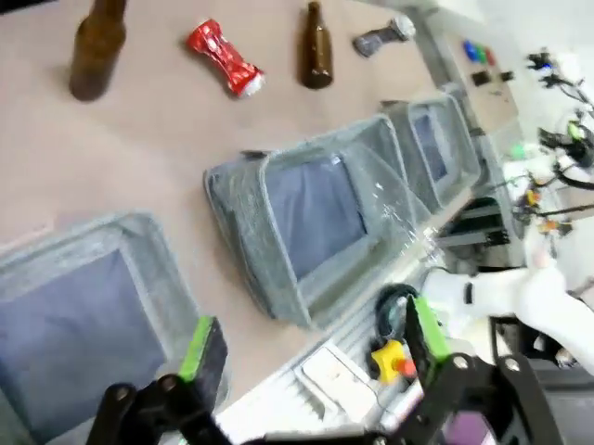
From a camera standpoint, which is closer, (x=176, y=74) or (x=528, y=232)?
(x=176, y=74)

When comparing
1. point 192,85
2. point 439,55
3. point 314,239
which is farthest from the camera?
point 439,55

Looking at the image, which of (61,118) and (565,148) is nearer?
(61,118)

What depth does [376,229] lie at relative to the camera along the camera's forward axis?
575mm

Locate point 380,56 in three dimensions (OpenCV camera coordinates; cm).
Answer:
(19.7, -40.7, 71.2)

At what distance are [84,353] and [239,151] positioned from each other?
0.323m

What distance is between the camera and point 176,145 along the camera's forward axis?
39.4cm

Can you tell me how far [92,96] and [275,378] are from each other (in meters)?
0.550

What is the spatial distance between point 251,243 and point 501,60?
3270 mm

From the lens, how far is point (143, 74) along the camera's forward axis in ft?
1.218

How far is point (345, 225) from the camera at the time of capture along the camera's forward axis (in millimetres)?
551

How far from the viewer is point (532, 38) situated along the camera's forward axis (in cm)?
216.8

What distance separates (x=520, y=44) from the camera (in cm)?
227.5

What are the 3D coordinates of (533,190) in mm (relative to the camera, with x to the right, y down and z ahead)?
(1550, -244, 1834)

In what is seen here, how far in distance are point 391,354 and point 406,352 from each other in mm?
64

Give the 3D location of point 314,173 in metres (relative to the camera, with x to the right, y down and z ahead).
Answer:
(0.025, -0.084, 0.521)

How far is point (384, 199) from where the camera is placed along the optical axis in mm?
556

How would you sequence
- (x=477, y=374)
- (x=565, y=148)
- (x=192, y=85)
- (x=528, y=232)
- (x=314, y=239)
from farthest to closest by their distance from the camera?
1. (x=528, y=232)
2. (x=565, y=148)
3. (x=314, y=239)
4. (x=192, y=85)
5. (x=477, y=374)

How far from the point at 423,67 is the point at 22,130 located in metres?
0.947

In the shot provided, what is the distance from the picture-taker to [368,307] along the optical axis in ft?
2.512

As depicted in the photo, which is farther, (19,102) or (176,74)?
(176,74)

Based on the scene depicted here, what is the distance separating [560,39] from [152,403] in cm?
350.4

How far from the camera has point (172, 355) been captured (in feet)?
1.155
